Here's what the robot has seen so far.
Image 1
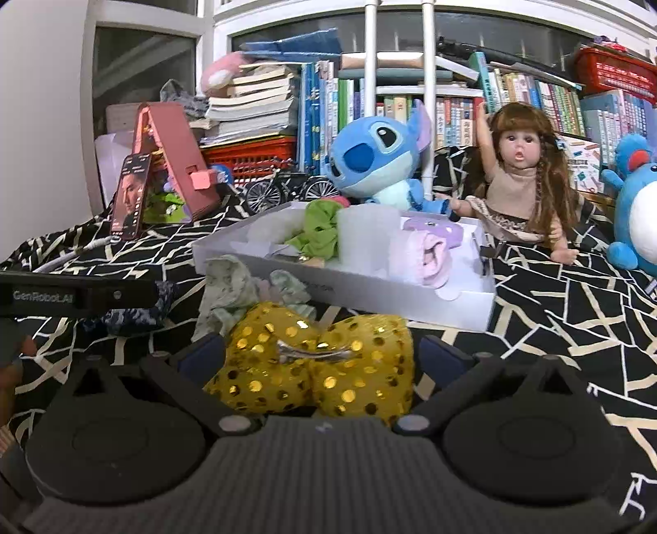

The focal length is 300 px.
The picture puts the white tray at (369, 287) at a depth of 0.241 metres.
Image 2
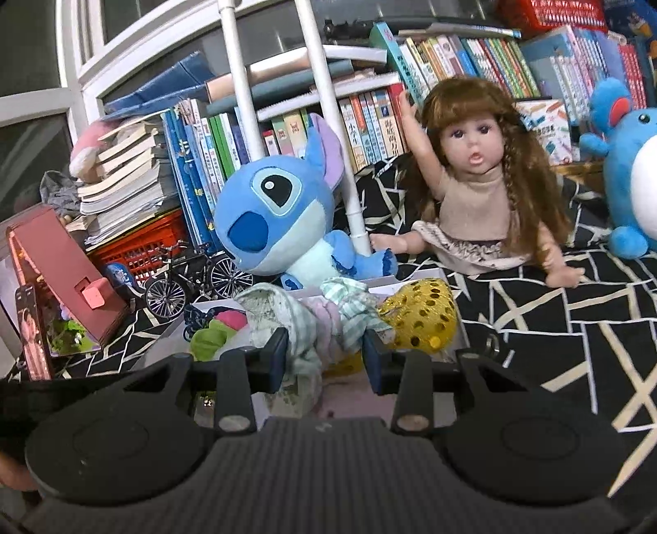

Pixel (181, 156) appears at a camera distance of 0.398 metres.
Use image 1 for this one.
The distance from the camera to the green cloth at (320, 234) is 0.326 metres.
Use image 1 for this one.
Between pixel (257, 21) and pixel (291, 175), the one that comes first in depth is pixel (291, 175).
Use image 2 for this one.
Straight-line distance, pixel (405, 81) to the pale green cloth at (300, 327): 0.384 metres.
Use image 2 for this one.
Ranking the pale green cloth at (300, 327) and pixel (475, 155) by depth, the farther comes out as pixel (475, 155).
